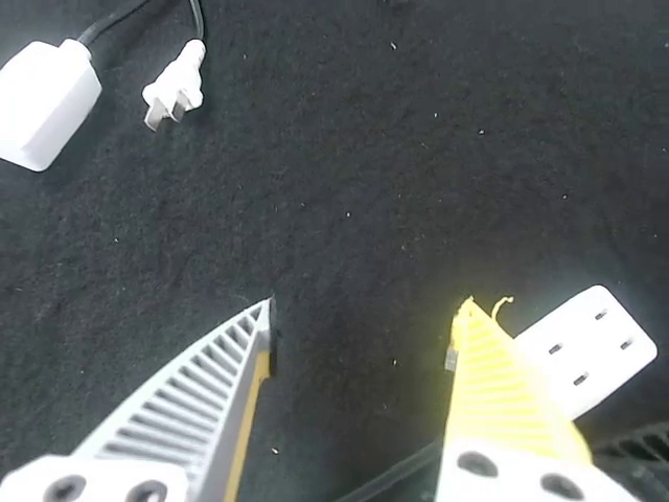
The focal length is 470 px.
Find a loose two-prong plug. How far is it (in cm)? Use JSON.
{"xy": [169, 96], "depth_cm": 20.1}
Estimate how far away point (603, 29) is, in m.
0.260
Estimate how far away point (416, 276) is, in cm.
18.9
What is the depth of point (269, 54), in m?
0.235
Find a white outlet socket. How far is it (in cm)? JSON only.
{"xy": [42, 100], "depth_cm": 18.5}
